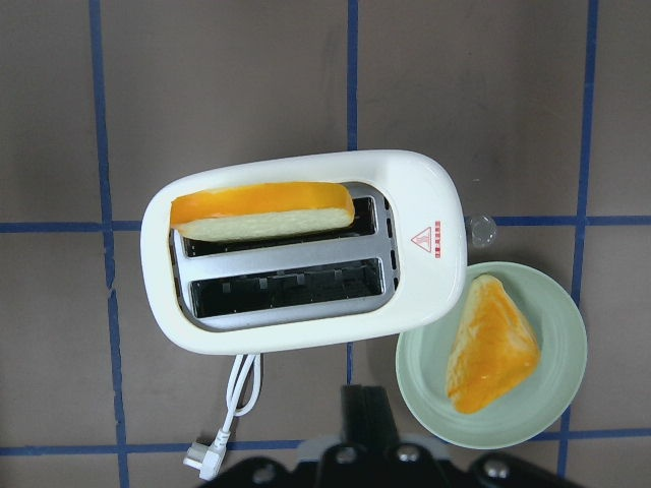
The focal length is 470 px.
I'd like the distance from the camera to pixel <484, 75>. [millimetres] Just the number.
466
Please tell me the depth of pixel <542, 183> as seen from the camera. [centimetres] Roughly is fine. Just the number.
48
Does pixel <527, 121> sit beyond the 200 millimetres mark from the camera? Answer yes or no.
yes
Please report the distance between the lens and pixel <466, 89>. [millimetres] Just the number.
467
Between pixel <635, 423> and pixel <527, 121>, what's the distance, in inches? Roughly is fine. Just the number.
14
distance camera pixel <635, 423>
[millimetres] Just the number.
525
